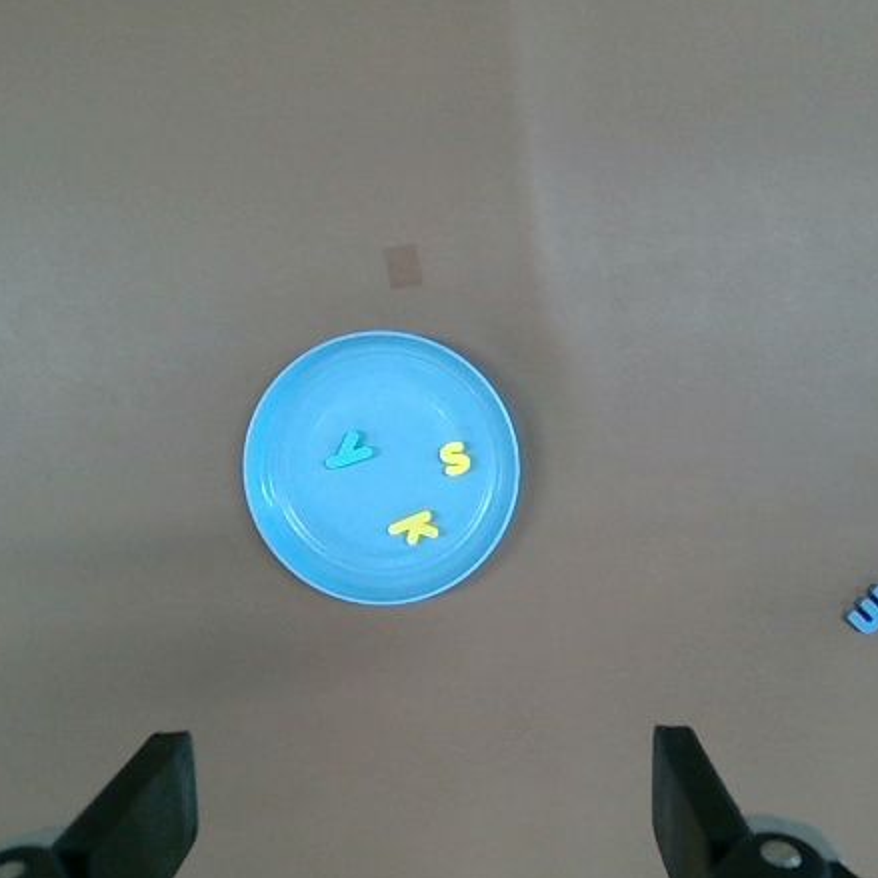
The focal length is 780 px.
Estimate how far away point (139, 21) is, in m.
0.546
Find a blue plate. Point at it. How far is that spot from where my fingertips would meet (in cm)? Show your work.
Where the fingertips would meet: pixel (427, 743), depth ≈ 16.4 cm
Blue plate: pixel (311, 533), depth ≈ 57.6 cm
Forward = object depth - fingertip depth = 57.6 - 16.4 = 41.2 cm
Right of the fingertips ≈ -11.2 cm
Down from the fingertips ≈ -0.1 cm
Distance = sqrt(forward^2 + right^2 + down^2) = sqrt(41.2^2 + (-11.2)^2 + (-0.1)^2) = 42.7 cm
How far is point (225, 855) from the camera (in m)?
0.605
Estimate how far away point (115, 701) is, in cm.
59.2
